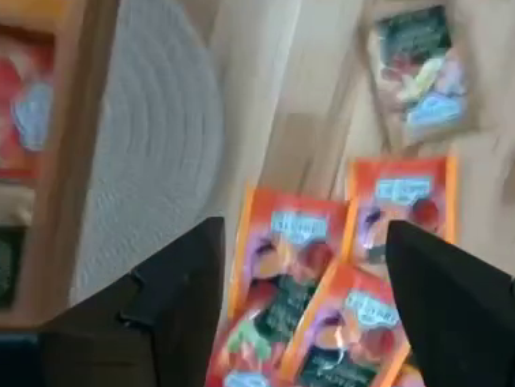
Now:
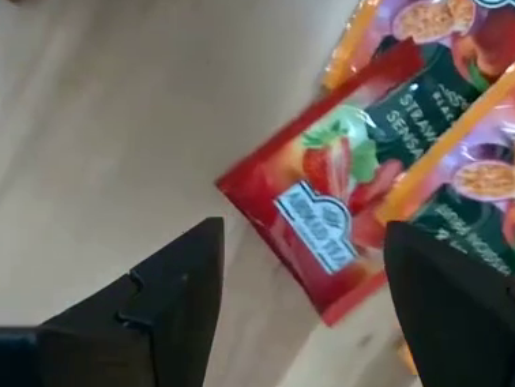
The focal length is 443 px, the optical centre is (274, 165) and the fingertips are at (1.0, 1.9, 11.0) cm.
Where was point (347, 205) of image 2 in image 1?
[262, 374]
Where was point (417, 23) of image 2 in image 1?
[266, 267]
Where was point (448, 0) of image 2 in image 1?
[278, 251]
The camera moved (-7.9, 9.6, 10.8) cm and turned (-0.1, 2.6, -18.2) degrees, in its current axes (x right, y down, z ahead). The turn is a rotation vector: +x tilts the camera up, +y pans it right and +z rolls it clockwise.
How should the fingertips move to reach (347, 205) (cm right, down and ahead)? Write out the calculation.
Same point in image 1: (262, 374)
Lens distortion: small
Without the rotation = (262, 374) rotated by (0.1, -2.6, 18.2) degrees = (177, 357)
Disparity in x = 177 - 347 = -170 px
Pixels from centre = 177 - 274 = -97 px
Depth = (focal length * move right - pixels from centre * move ahead) / disparity = (443 * (-7.9) - (-97) * 10.8) / (-170) = (-3499.7 - (-1047.6)) / (-170) = -2452.1 / (-170) = 14.4 cm
Right of the camera = (x - centre x) * depth / focal length = (347 - 274) * 14.4 / 443 = 2.4 cm
Down from the camera = (y - centre y) * depth / focal length = (205 - 165) * 14.4 / 443 = 1.3 cm
Offset = (right, down, depth) - fingertips = (2.4, 1.3, 14.4) - (1.0, 1.9, 11.0) = (1.4, -0.6, 3.4) cm
Between the fingers? no
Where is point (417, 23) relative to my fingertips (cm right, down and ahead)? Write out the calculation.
Same point in image 1: (266, 267)
Lens distortion: small
Without the rotation = (266, 267) rotated by (0.1, -2.6, 18.2) degrees = (215, 256)
Disparity in y = 256 - 23 = 233 px
Pixels from centre = 256 - 165 = 91 px
Depth = (focal length * move down - pixels from centre * move ahead) / disparity = (443 * 9.6 - 91 * 10.8) / 233 = (4252.8 - 982.8) / 233 = 3270 / 233 = 14.0 cm
Right of the camera = (x - centre x) * depth / focal length = (417 - 274) * 14.0 / 443 = 4.5 cm
Down from the camera = (y - centre y) * depth / focal length = (23 - 165) * 14.0 / 443 = -4.5 cm
Offset = (right, down, depth) - fingertips = (4.5, -4.5, 14.0) - (1.0, 1.9, 11.0) = (3.5, -6.4, 3.0) cm
Between the fingers? no
